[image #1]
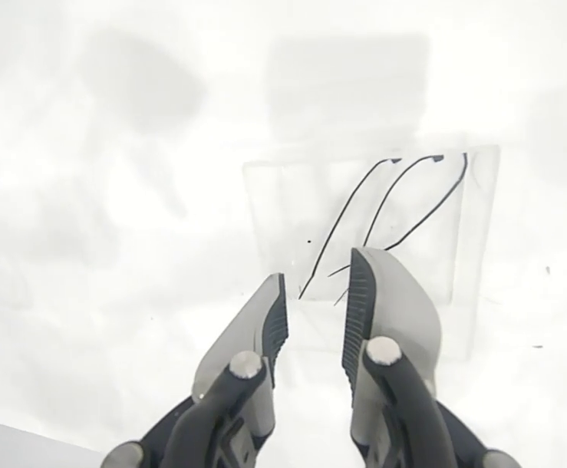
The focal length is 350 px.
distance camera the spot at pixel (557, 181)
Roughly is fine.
14 cm.

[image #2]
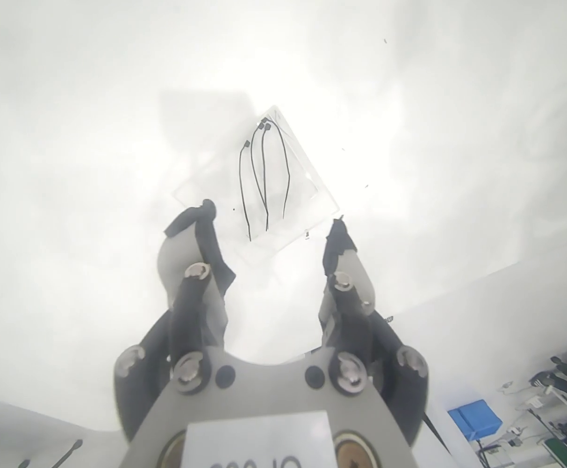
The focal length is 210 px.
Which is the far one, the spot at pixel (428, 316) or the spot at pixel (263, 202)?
The spot at pixel (428, 316).

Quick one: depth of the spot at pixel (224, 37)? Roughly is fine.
14 cm.

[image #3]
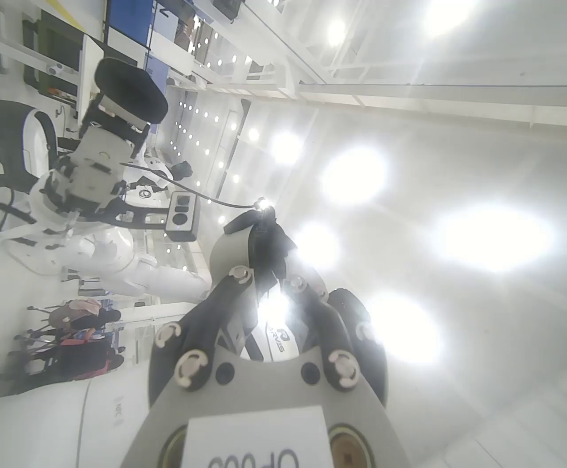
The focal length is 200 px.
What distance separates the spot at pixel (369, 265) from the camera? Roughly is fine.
330 cm.

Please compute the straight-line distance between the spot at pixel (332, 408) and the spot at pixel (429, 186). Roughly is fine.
356 cm.

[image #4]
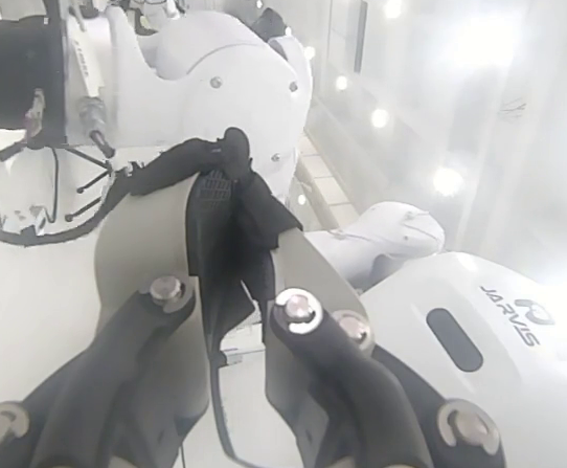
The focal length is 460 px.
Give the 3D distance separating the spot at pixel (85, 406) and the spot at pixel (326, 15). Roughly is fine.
710 cm.

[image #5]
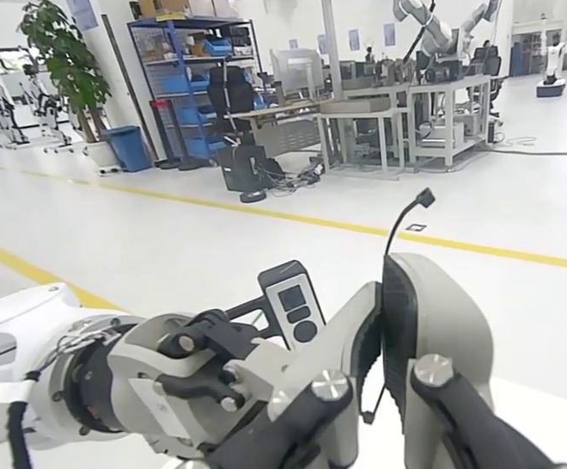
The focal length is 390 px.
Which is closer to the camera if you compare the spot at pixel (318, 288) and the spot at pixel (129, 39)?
The spot at pixel (318, 288).

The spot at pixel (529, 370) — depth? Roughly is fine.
122 cm.

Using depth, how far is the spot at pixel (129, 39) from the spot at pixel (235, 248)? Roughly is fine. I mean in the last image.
346 cm.

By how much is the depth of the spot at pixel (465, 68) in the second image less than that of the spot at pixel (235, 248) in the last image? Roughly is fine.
272 cm.

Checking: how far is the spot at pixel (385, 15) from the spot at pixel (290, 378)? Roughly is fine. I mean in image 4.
619 cm.

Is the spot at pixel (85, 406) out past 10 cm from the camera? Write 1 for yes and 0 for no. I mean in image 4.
0

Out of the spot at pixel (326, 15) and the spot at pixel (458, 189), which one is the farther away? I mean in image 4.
The spot at pixel (326, 15).

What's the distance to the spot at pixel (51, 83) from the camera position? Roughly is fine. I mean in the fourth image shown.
21 cm.

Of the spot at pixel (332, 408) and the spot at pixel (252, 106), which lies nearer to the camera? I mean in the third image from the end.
The spot at pixel (332, 408).

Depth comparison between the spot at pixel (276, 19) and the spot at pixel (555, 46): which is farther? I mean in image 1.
The spot at pixel (276, 19).

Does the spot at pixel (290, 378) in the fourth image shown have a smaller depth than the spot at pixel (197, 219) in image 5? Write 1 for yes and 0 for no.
1

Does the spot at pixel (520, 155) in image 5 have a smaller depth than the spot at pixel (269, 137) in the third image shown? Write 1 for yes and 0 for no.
1

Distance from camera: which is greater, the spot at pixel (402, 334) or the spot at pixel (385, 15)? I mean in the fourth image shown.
The spot at pixel (385, 15).

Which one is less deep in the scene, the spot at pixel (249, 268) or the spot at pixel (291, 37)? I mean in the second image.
The spot at pixel (291, 37).

